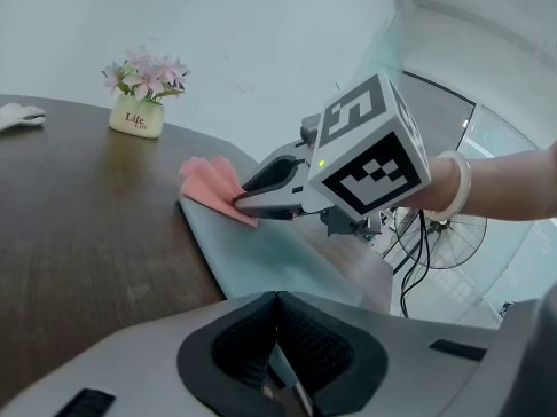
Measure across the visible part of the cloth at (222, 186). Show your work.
Real span ~ 5.9 cm
Endpoints: (212, 209), (233, 166)
Apparent span = sqrt((233 - 212)**2 + (209 - 166)**2) = 48 px
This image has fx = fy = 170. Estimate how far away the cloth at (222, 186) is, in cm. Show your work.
Depth = focal length * real span / apparent span = 170 * 5.9 / 48 = 20.9 cm
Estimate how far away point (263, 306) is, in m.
0.091
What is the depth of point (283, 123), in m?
0.982
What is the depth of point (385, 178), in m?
0.098
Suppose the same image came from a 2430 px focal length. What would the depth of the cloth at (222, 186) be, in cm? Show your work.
Depth = focal length * real span / apparent span = 2430 * 5.9 / 48 = 298.7 cm
